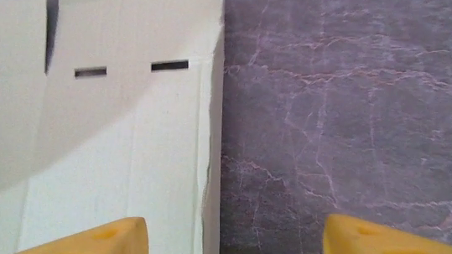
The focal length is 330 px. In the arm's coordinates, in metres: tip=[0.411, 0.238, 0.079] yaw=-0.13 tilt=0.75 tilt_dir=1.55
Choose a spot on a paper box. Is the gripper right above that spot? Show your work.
Paper box: pixel (85, 143)
Where the gripper would land: (247, 220)
Error right in the image ≈ -0.083 m
Error up in the image ≈ 0.038 m
Image right, in the arm's axes = (cos(yaw), sin(yaw)) = (cos(-0.13), sin(-0.13)) = (0.992, -0.130)
Image up, in the arm's axes = (-sin(yaw), cos(yaw)) = (0.130, 0.992)
Move = error right × image right + error up × image up = -0.083 × (0.992, -0.130) + 0.038 × (0.130, 0.992) = (-0.077, 0.048) m
Target = tip + move = (0.411, 0.238) + (-0.077, 0.048) = (0.334, 0.286) m
Distance to move = √((-0.077)² + 0.048²) = 0.091 m
Lined up (within 0.02 m)? 0.091 ≥ 0.02, so no
